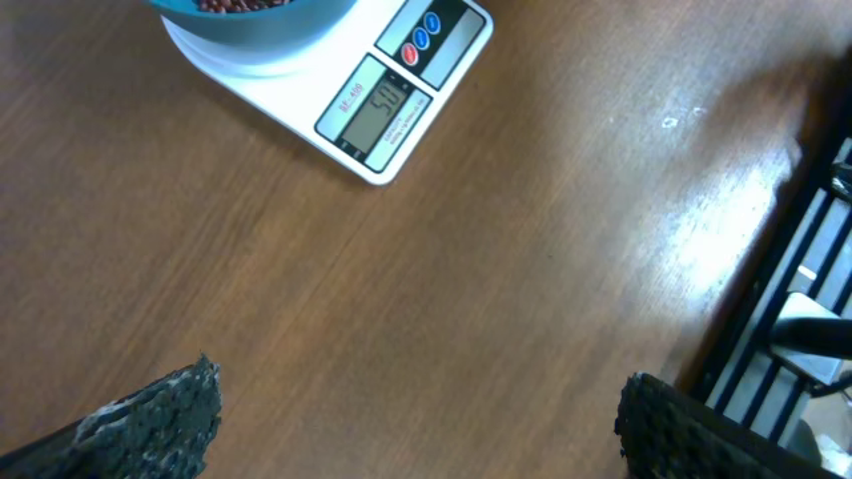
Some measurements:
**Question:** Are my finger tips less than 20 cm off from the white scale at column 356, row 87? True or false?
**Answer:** false

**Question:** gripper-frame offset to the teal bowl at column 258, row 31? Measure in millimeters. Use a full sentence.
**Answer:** Using the gripper's own axes, the move from the fingertips to the teal bowl at column 258, row 31 is 92 mm to the left, 72 mm up and 192 mm forward.

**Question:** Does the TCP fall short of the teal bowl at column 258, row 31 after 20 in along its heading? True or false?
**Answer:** false

